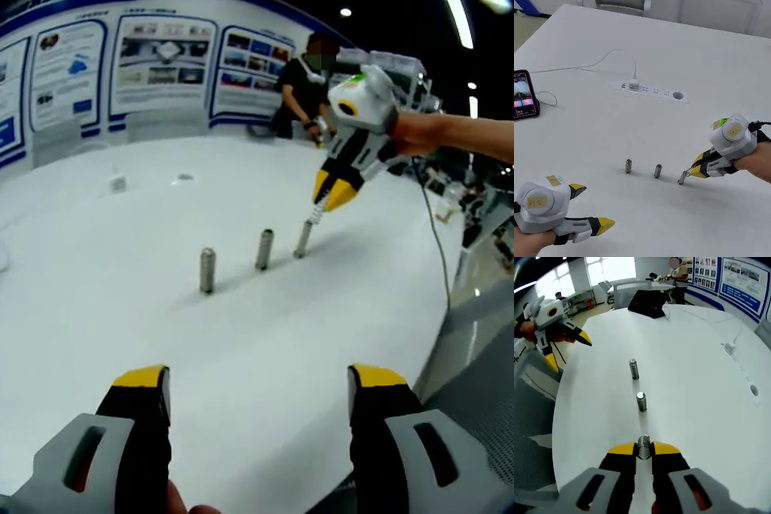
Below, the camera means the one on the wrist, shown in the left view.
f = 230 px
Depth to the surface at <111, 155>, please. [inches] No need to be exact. 26 inches.
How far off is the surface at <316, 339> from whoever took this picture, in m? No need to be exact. 0.22 metres.
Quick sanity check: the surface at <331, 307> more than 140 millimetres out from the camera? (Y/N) Y.
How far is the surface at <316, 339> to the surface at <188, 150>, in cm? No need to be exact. 78 centimetres.
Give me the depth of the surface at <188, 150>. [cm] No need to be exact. 75 centimetres.
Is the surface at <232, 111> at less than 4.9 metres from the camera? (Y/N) Y.
